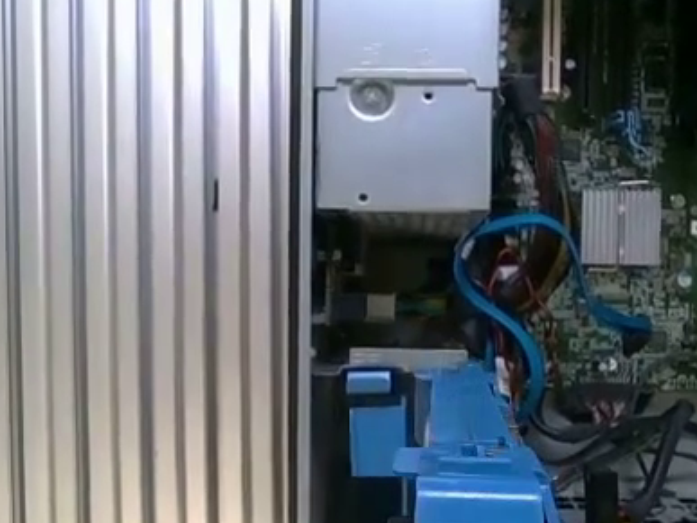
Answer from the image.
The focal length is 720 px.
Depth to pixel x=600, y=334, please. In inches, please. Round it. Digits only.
15
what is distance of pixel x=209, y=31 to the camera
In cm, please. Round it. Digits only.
44
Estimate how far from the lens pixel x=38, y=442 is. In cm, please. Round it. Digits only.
43
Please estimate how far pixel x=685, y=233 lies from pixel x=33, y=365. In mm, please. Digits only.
386
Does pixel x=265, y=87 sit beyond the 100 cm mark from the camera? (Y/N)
N
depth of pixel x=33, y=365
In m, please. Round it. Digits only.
0.44
